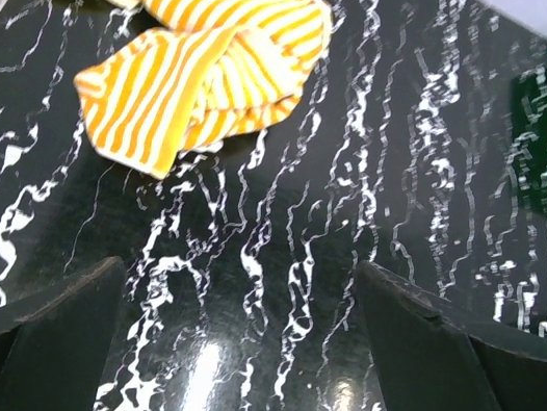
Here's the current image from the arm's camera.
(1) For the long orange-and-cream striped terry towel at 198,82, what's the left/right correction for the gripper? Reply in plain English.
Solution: 1.5 in to the left to line up with the long orange-and-cream striped terry towel at 198,82.
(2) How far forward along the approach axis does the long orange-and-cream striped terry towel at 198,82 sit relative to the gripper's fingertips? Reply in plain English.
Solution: Looks like 8.9 in.
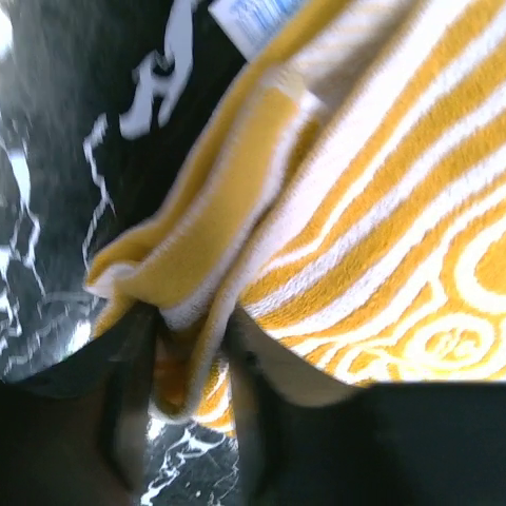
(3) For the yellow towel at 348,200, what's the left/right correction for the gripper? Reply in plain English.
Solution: 2.0 in to the right to line up with the yellow towel at 348,200.
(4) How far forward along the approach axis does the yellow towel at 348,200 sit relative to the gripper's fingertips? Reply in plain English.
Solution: Looks like 0.7 in.
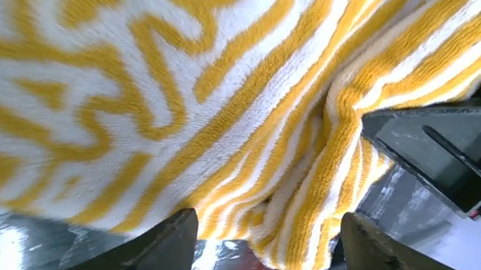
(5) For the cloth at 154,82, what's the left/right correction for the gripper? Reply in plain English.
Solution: 1.7 in to the left to line up with the cloth at 154,82.
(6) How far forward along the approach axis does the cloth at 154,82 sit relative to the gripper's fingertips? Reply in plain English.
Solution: Looks like 1.2 in.
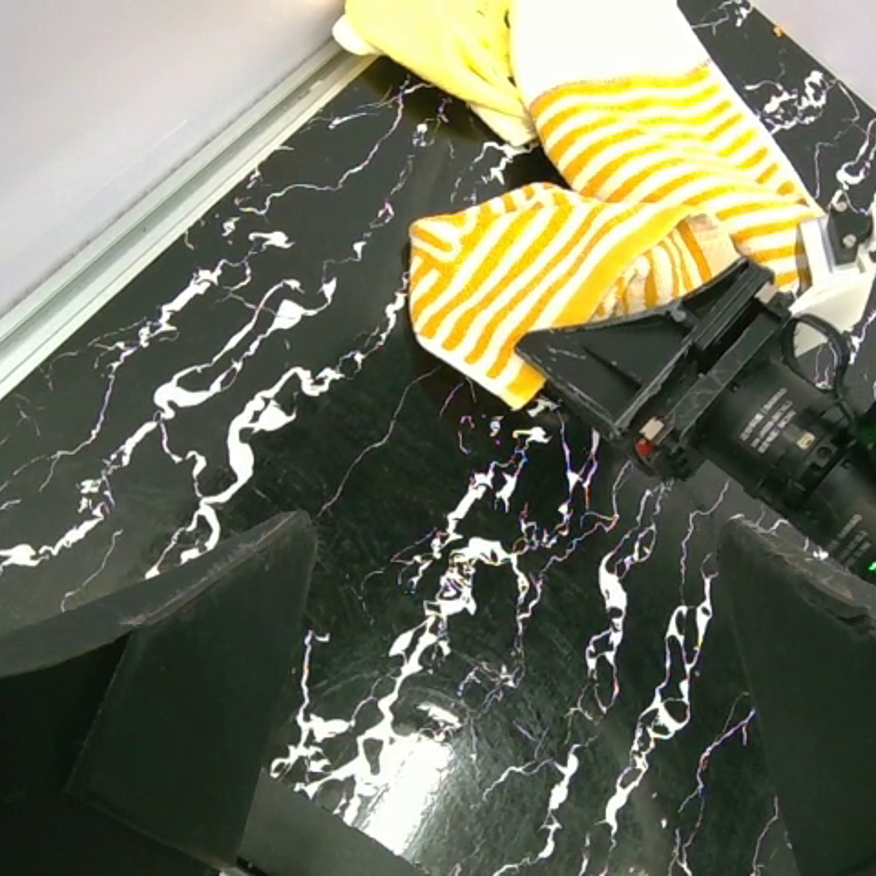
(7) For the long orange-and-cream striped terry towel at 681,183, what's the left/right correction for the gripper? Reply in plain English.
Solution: 3.8 in to the right to line up with the long orange-and-cream striped terry towel at 681,183.
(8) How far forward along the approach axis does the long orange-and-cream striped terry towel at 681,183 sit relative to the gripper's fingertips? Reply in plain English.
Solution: Looks like 12.8 in.
